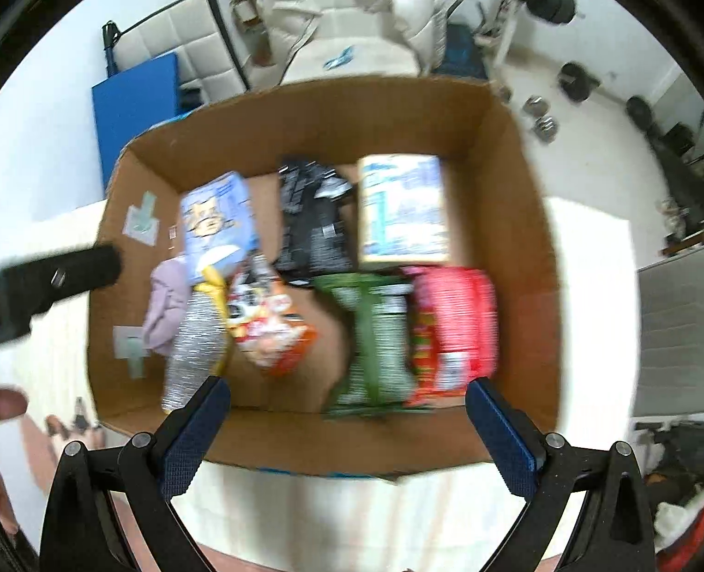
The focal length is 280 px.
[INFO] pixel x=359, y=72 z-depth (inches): 25
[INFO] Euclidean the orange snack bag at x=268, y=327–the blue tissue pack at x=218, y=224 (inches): 4
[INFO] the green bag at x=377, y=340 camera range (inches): 7
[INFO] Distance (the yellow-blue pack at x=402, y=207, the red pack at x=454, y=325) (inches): 3
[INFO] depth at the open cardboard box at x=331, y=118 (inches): 7
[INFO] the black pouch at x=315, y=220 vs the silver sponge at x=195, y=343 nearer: silver sponge
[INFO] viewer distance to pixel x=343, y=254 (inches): 8
